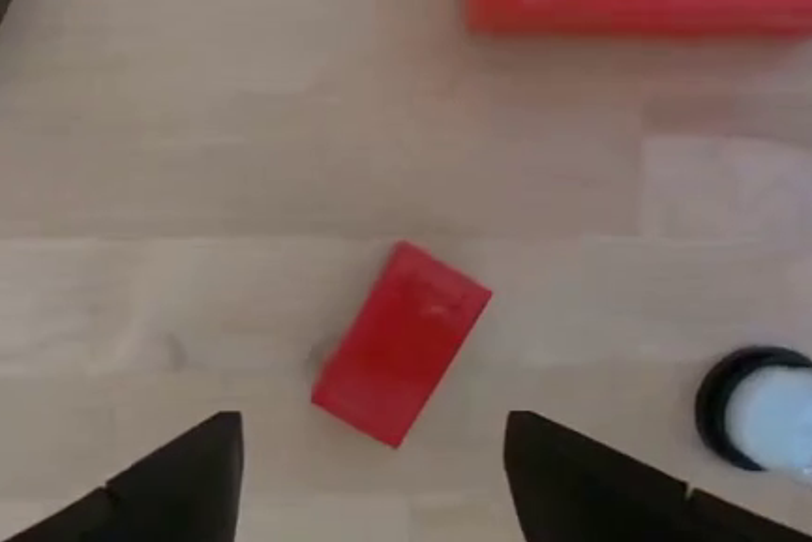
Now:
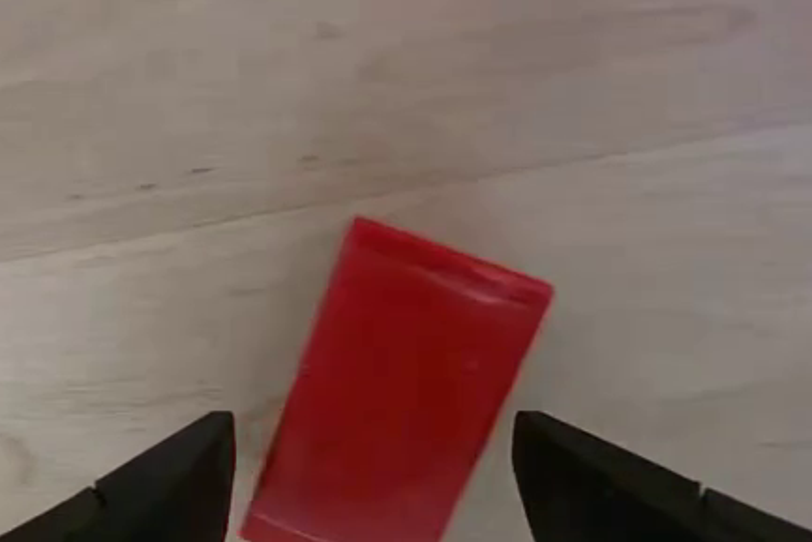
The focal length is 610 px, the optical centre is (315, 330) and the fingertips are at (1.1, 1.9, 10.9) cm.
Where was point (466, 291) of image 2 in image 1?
[450, 288]
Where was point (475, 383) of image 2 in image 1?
[446, 336]
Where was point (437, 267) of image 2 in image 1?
[440, 268]
